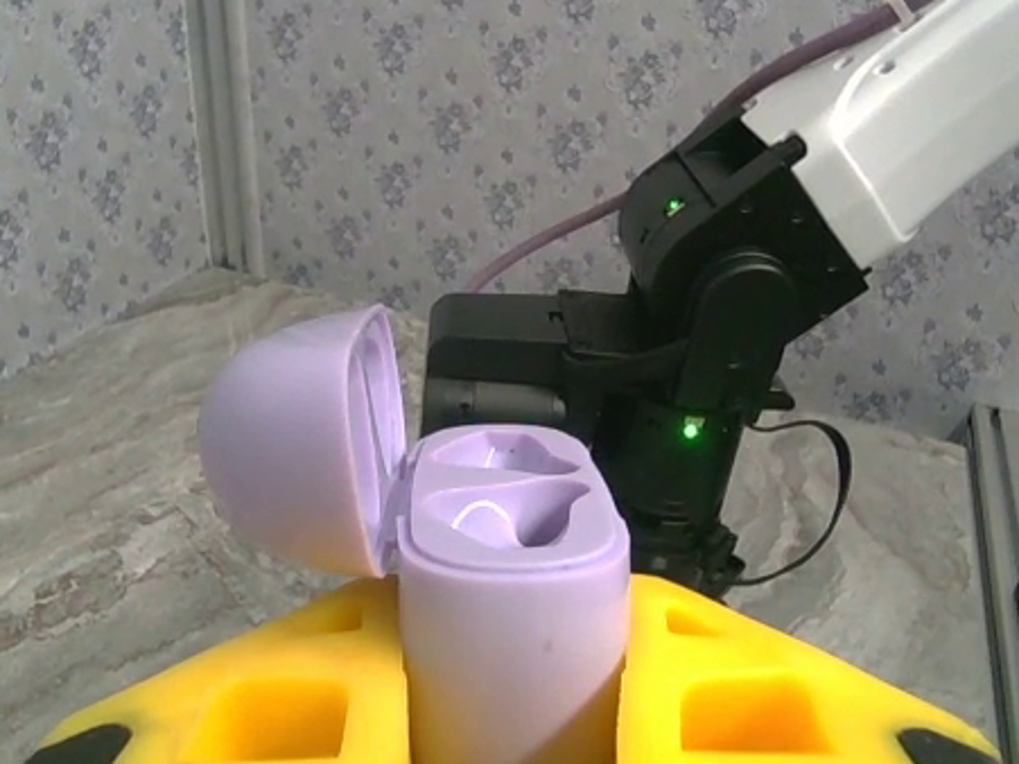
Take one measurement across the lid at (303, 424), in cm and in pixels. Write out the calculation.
Actual size ~ 2.2 cm
Edges: (303, 322), (303, 566)
Size in the image = 566 - 322 = 244 px
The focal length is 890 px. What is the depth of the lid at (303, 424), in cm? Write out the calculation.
Depth = focal length * actual size / size in the image = 890 * 2.2 / 244 = 8.0 cm
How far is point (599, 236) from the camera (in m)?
0.805
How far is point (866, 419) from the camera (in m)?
0.771
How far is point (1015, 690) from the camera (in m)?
0.466
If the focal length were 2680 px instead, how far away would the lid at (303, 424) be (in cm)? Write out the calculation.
Depth = focal length * actual size / size in the image = 2680 * 2.2 / 244 = 24.2 cm
